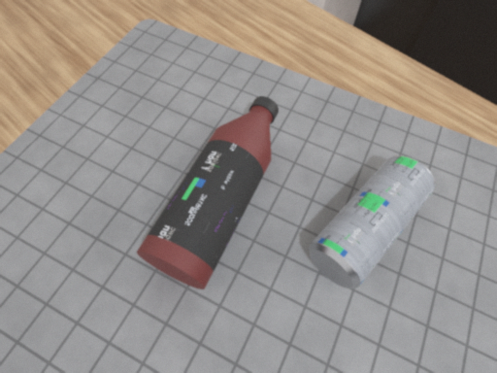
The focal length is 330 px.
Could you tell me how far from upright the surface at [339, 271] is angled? 1 degree.
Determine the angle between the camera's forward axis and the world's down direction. 29 degrees.
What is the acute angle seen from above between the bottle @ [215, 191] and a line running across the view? 65 degrees.
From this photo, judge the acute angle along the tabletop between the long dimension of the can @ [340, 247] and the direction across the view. 46 degrees.
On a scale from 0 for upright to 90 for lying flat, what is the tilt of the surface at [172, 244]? 89 degrees.
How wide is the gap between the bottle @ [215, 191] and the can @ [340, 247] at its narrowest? 66mm.
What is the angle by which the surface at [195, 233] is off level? 20 degrees.
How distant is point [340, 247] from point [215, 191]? 113mm.
